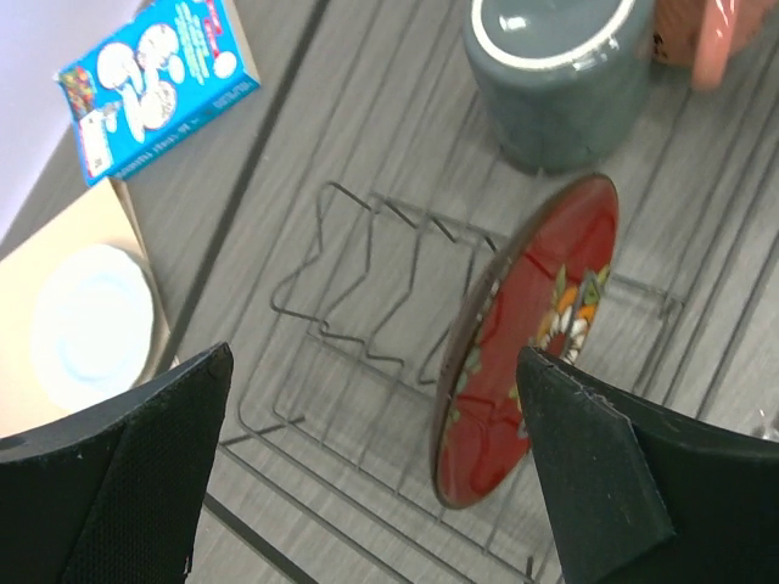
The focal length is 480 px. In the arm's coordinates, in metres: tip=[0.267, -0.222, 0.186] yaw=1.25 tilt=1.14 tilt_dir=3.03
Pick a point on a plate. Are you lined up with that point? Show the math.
Plate: pixel (537, 295)
Going straight down, the gripper lands at: (489, 376)
Offset right in the picture ~ 0.041 m
Offset up in the picture ~ 0.028 m
Picture right, in the arm's axes = (cos(yaw), sin(yaw)) = (cos(1.25), sin(1.25)) = (0.315, 0.949)
Picture up, in the arm's axes = (-sin(yaw), cos(yaw)) = (-0.949, 0.315)
Move = offset right * picture right + offset up * picture up = 0.041 * (0.315, 0.949) + 0.028 * (-0.949, 0.315) = (-0.014, 0.048) m
New position = tip + move = (0.267, -0.222) + (-0.014, 0.048) = (0.253, -0.174) m
Distance to move = sqrt((-0.014)**2 + 0.048**2) = 0.050 m
Lined up (within 0.02 m)? 0.050 >= 0.02, so no
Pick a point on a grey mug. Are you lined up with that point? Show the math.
Grey mug: pixel (561, 66)
Going straight down, the gripper lands at: (489, 376)
Offset right in the picture ~ 0.060 m
Offset up in the picture ~ 0.125 m
Picture right, in the arm's axes = (cos(yaw), sin(yaw)) = (cos(1.25), sin(1.25)) = (0.315, 0.949)
Picture up, in the arm's axes = (-sin(yaw), cos(yaw)) = (-0.949, 0.315)
Move = offset right * picture right + offset up * picture up = 0.060 * (0.315, 0.949) + 0.125 * (-0.949, 0.315) = (-0.100, 0.096) m
New position = tip + move = (0.267, -0.222) + (-0.100, 0.096) = (0.167, -0.126) m
Distance to move = sqrt((-0.100)**2 + 0.096**2) = 0.139 m
Lined up (within 0.02 m)? 0.139 >= 0.02, so no
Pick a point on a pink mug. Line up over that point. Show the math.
Pink mug: pixel (699, 33)
Going straight down, the gripper lands at: (489, 376)
Offset right in the picture ~ 0.119 m
Offset up in the picture ~ 0.151 m
Picture right, in the arm's axes = (cos(yaw), sin(yaw)) = (cos(1.25), sin(1.25)) = (0.315, 0.949)
Picture up, in the arm's axes = (-sin(yaw), cos(yaw)) = (-0.949, 0.315)
Move = offset right * picture right + offset up * picture up = 0.119 * (0.315, 0.949) + 0.151 * (-0.949, 0.315) = (-0.106, 0.160) m
New position = tip + move = (0.267, -0.222) + (-0.106, 0.160) = (0.161, -0.062) m
Distance to move = sqrt((-0.106)**2 + 0.160**2) = 0.192 m
Lined up to begin with (within 0.02 m)? 0.192 >= 0.02, so no
